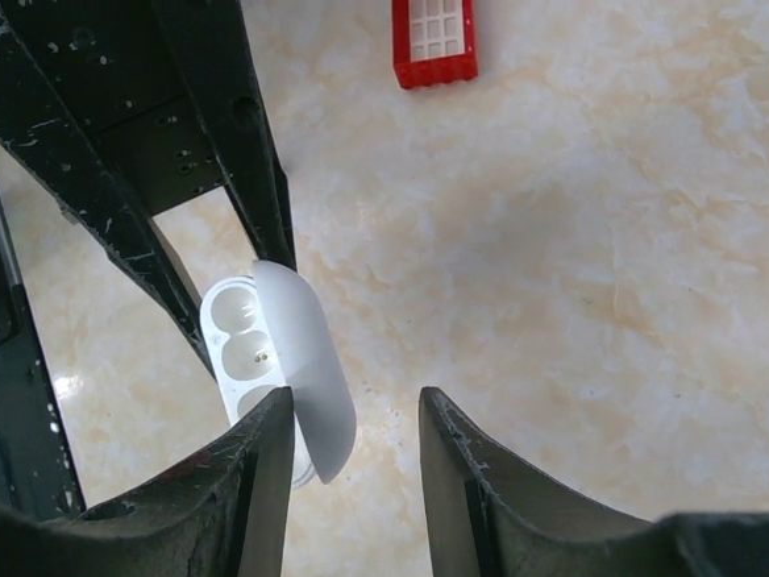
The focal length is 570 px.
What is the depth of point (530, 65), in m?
0.450
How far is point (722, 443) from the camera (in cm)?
37.2
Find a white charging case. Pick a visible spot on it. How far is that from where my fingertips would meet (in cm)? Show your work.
Where the fingertips would meet: at (357, 399), depth: about 14.9 cm
White charging case: at (269, 343), depth: about 17.0 cm
Ahead = object depth - fingertip depth = 17.0 - 14.9 = 2.1 cm
Right of the fingertips: about -2.7 cm
Down from the fingertips: about -1.4 cm
Distance = sqrt(ahead^2 + right^2 + down^2) = sqrt(2.1^2 + (-2.7)^2 + (-1.4)^2) = 3.7 cm
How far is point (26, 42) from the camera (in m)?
0.140
